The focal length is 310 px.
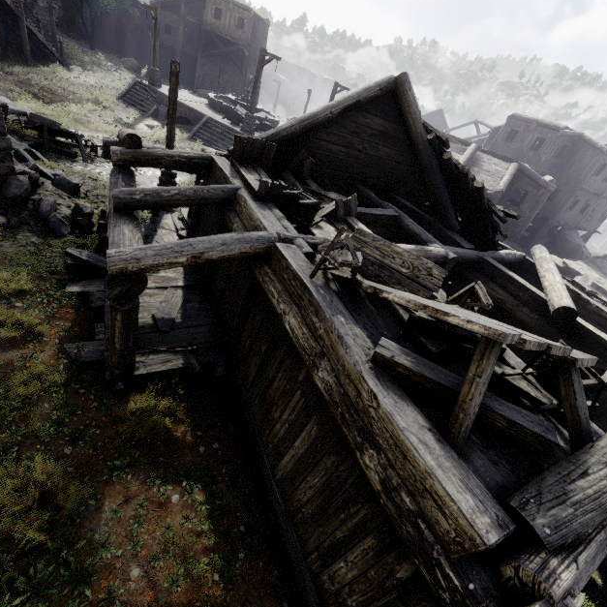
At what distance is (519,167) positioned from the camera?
57.4 ft

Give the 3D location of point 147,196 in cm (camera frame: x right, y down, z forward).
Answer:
(-301, -208, 599)

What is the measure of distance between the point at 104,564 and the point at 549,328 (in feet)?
30.8

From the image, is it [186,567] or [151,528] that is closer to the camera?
[186,567]

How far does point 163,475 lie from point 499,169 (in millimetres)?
20739

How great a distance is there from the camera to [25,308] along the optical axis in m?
6.26

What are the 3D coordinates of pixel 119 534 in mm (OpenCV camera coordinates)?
(-2480, 3118, 4168)

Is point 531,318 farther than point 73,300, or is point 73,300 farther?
point 531,318

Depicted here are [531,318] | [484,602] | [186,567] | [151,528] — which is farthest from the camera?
[531,318]

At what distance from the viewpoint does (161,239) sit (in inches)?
395

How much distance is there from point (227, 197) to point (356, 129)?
5343 millimetres

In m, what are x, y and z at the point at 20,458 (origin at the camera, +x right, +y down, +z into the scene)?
(-3.99, 2.18, 4.36)

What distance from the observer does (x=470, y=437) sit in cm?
325

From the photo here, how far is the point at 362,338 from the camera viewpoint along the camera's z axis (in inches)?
152

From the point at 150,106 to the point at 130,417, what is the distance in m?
25.9

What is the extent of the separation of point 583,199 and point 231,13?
38.1m

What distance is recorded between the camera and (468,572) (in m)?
2.46

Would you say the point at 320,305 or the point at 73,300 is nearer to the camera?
the point at 320,305

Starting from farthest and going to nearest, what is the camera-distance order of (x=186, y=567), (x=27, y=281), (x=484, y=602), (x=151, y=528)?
(x=27, y=281), (x=151, y=528), (x=186, y=567), (x=484, y=602)

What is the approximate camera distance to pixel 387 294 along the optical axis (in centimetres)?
388

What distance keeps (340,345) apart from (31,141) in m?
16.0

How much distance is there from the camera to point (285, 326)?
15.3 feet

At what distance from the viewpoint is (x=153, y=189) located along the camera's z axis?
19.9 ft
